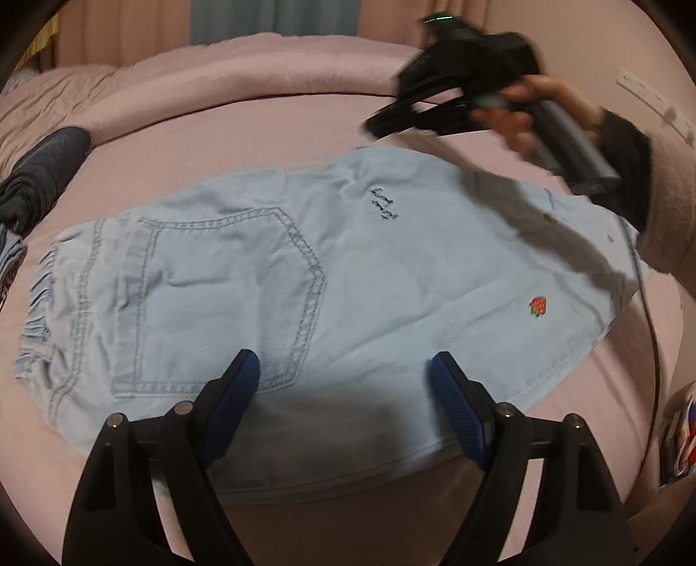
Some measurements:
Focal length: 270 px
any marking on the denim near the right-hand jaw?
Yes, there's a small red strawberry with a bit of green on it.
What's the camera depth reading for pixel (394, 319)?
Looks like 5.1 inches.
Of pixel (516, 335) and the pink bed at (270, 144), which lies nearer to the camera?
Pixel (516, 335) is the nearer one.
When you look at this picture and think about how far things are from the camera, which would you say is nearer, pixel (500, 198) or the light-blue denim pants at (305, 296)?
The light-blue denim pants at (305, 296) is closer.
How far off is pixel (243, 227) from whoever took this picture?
5.7 inches from the camera.
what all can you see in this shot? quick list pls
Light-blue denim pants on pink bedding, a hand holding a black gripper-like device, a dark rolled-up cloth, curtains, a white socket strip on the wall and the camera's own gripper jaws.
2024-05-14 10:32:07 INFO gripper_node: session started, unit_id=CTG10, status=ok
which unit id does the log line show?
The log line shows unit id CTG10.
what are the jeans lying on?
on the pink bedding
